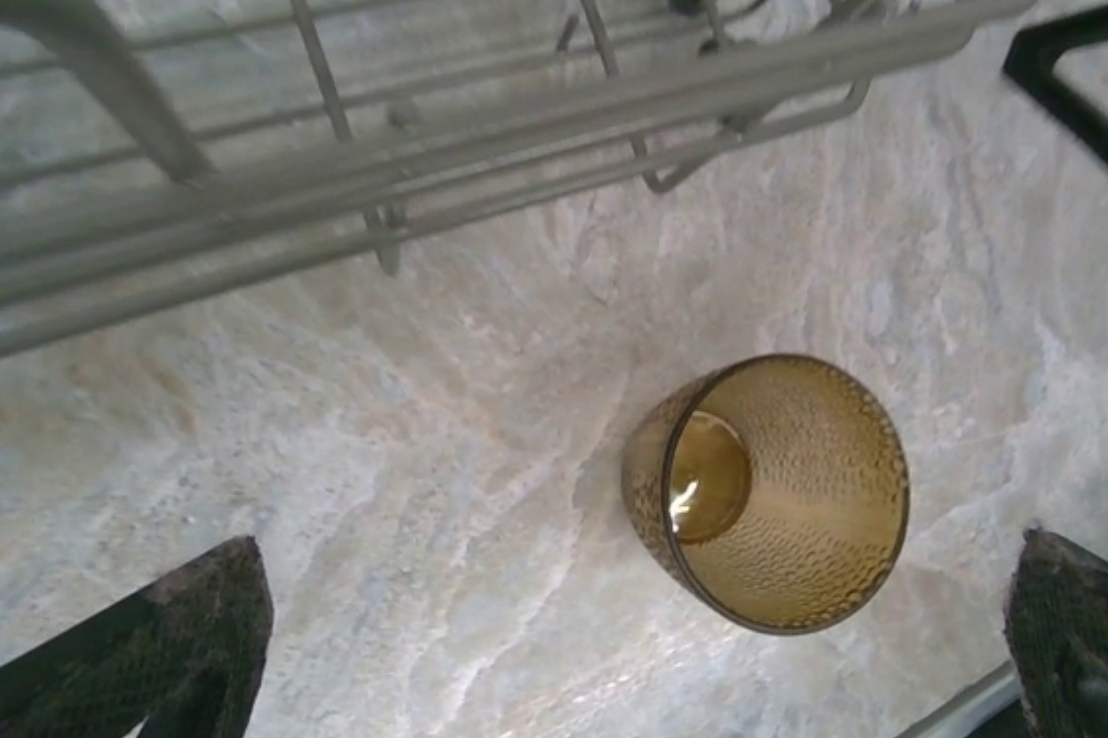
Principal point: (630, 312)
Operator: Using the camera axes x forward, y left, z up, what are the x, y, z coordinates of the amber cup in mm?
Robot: [275, -48, -60]
